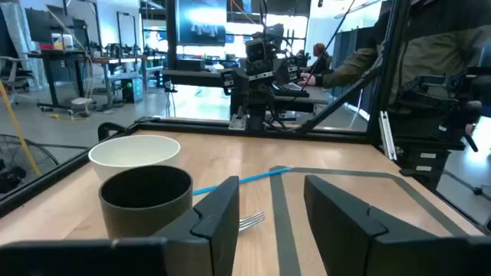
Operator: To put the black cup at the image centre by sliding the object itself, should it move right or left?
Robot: Right.
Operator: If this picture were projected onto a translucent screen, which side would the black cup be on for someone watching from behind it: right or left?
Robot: Right.
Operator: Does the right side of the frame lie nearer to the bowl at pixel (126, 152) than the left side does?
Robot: No.
